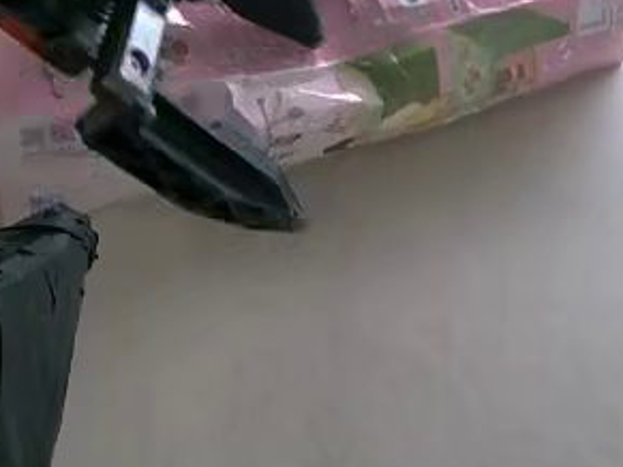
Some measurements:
Estimate how far from the lens the long pink wrapped pack seen at (x=487, y=24) is. I need it in cm. Roughly is fine. approximately 28 cm
What's the depth of the spot at pixel (x=230, y=43) in this frame? I need it in cm. Roughly is fine. approximately 26 cm
How much larger is the depth of the spot at pixel (x=579, y=131) than that of the spot at pixel (x=564, y=405)? I need it in cm. Roughly is fine. approximately 6 cm
